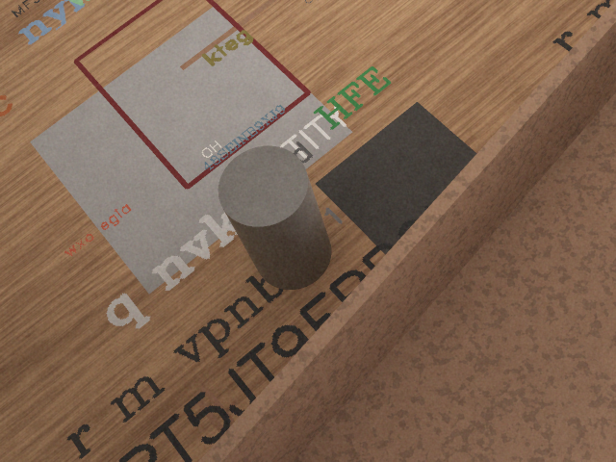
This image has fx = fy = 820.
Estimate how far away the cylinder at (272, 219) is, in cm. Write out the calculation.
True size ≈ 3.5 cm
Endpoints: (238, 237), (315, 199)
Size in pixels = √((315 − 238)² + (237 − 199)²) = 86 px
Depth = focal length × true size ÷ size in pixels = 820 × 3.5 ÷ 86 = 33.4 cm
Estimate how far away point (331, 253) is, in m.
0.384
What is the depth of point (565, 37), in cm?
41.4
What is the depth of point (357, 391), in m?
0.349
